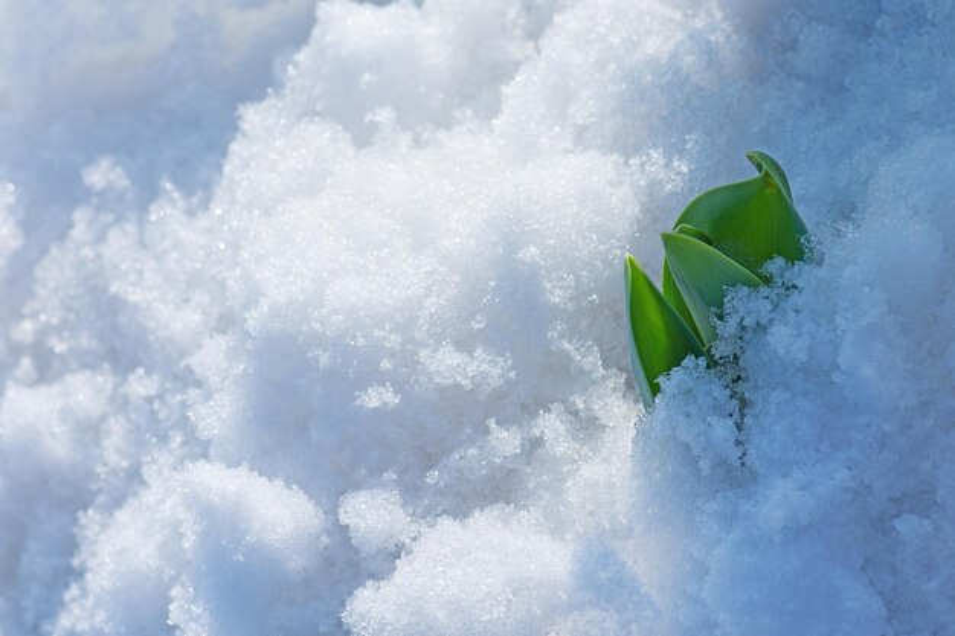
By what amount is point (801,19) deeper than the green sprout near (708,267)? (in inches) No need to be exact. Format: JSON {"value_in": 4}
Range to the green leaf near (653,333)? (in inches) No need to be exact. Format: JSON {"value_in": 19}
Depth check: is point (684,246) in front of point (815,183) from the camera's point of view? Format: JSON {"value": true}
